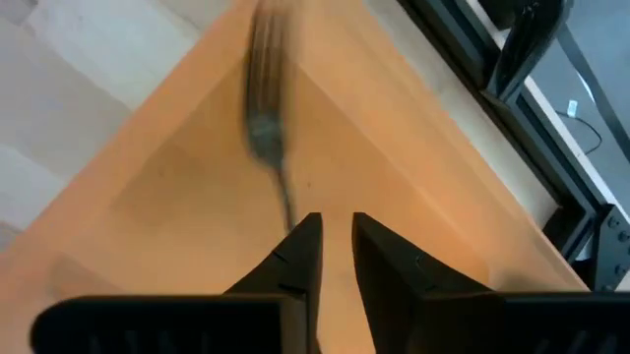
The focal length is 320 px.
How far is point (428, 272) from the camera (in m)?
0.067
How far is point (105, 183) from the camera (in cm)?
15.0
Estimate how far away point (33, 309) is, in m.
0.150
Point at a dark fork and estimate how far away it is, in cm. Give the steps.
Location: (266, 55)
Endpoints: (244, 117), (281, 115)
Size in the image = √((281 − 244)² + (117 − 115)²) = 37 px
Actual size ≈ 1.9 cm
Depth = focal length × actual size ÷ size in the image = 320 × 1.9 ÷ 37 = 16.4 cm
